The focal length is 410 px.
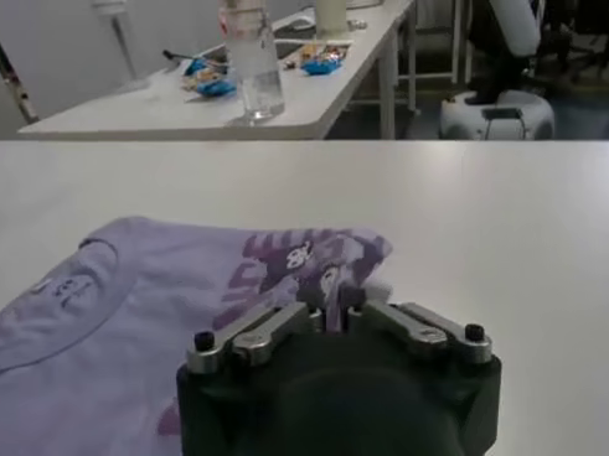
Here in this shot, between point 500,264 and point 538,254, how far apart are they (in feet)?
0.110

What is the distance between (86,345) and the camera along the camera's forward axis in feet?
0.998

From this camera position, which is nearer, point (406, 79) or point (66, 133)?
point (66, 133)

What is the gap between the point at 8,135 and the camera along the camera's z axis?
91.0 cm

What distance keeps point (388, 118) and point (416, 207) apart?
1477 millimetres

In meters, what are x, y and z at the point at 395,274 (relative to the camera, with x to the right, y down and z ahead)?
(0.071, 0.036, 0.316)

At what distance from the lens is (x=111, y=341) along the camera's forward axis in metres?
0.303

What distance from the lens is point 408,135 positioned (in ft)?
8.523

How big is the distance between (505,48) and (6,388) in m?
2.204

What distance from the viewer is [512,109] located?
1.978 metres

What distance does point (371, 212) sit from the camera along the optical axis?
39.5 cm

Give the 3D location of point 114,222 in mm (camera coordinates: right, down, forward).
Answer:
(-186, -5, 421)

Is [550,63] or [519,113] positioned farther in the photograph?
[550,63]

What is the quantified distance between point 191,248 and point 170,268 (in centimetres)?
2.8

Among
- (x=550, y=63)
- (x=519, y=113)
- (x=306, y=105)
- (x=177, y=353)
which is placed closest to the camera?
(x=177, y=353)

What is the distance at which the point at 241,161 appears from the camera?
54.6 centimetres

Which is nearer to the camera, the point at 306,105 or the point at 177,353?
the point at 177,353

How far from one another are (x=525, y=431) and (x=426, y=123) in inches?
107.92

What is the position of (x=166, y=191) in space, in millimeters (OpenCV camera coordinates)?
(-162, -43, 504)

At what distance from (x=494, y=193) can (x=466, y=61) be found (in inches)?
136.04

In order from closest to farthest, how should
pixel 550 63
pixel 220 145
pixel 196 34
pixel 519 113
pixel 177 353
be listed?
pixel 177 353
pixel 220 145
pixel 519 113
pixel 196 34
pixel 550 63

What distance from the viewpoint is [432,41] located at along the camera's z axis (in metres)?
4.310

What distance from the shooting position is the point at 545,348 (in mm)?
237
